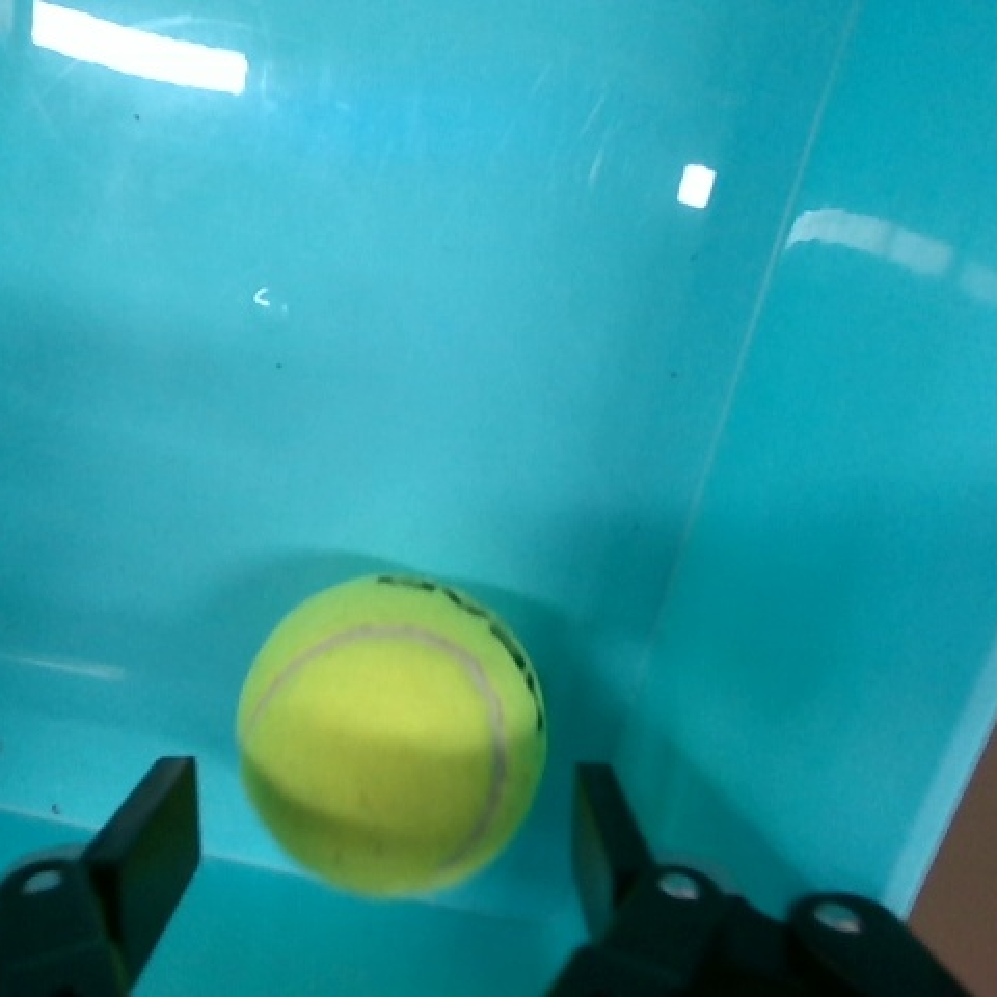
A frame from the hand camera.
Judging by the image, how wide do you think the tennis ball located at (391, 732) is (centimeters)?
6.1 centimeters or so.
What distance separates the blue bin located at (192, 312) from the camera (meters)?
Approximately 0.184 meters.
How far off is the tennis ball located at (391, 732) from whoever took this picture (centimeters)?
Estimated at 14.9 centimeters.
